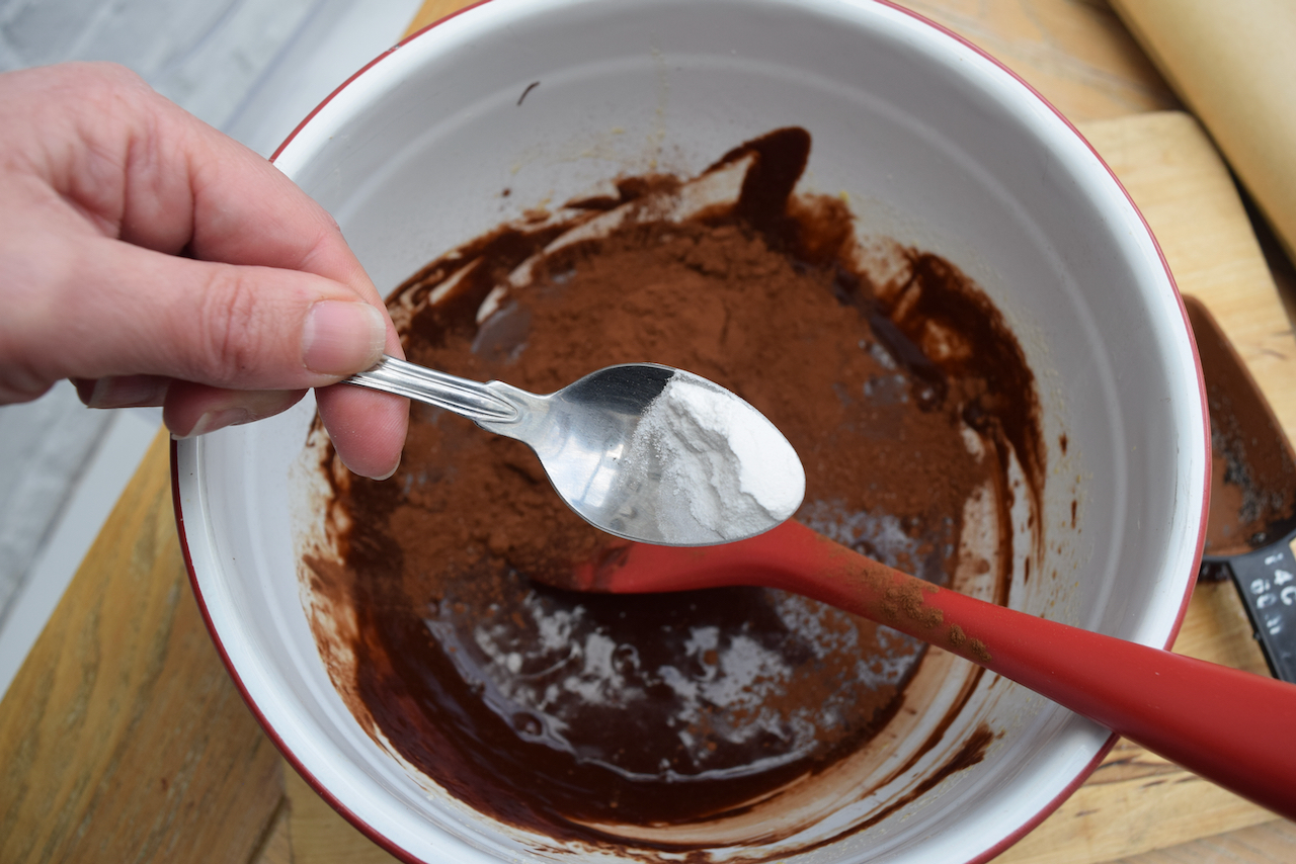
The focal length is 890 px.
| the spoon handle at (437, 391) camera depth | 15.2 cm |
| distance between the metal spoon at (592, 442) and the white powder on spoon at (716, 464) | 2.5 cm |
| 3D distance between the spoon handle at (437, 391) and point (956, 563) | 12.0 cm |
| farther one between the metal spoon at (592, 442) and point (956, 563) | point (956, 563) |
